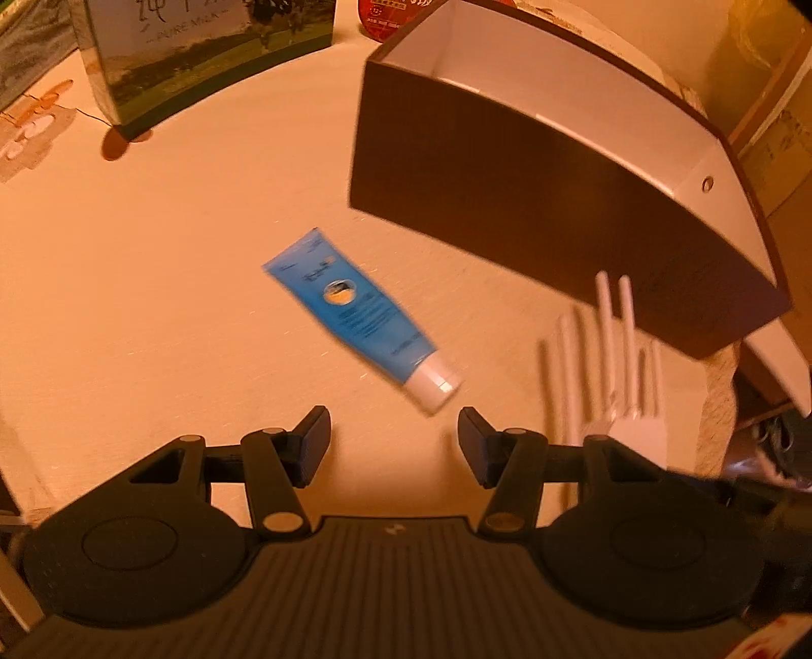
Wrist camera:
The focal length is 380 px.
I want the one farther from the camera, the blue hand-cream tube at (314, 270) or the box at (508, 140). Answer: The blue hand-cream tube
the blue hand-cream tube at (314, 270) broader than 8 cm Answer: No
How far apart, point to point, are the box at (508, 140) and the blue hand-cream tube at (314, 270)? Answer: 14.0 cm
